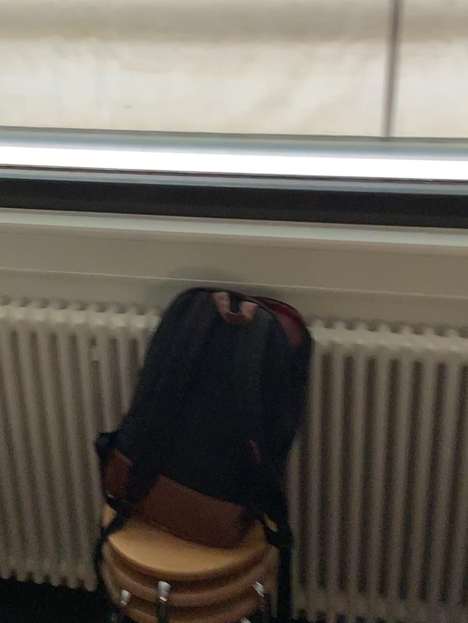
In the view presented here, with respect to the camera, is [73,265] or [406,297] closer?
[406,297]

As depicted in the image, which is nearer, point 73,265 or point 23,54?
point 73,265

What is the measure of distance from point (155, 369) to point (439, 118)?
0.84 meters

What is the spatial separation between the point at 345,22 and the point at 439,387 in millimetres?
801

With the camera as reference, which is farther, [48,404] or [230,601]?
[48,404]

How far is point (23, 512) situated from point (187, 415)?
0.73m

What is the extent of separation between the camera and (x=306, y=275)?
1.56 metres

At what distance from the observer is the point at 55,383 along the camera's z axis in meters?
1.74

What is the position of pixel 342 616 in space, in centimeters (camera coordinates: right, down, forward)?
(26, 73, 189)

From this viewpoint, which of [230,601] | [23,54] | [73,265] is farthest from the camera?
[23,54]

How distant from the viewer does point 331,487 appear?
1.78 m

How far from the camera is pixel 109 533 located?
1498mm

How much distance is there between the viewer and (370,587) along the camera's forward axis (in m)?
1.83

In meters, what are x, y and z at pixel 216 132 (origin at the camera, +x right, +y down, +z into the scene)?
(-0.04, -0.42, 1.77)

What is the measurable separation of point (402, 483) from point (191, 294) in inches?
26.2

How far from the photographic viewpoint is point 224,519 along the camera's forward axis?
1406 mm

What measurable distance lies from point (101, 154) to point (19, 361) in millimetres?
504

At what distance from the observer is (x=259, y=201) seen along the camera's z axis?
1.60 m

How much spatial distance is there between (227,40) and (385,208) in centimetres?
53

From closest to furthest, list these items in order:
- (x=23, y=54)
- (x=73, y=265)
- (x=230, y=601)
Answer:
(x=230, y=601)
(x=73, y=265)
(x=23, y=54)

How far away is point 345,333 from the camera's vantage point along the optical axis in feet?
5.15

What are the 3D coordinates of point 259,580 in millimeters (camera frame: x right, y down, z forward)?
(52, 532, 1562)

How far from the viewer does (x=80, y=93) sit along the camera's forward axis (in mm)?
1802
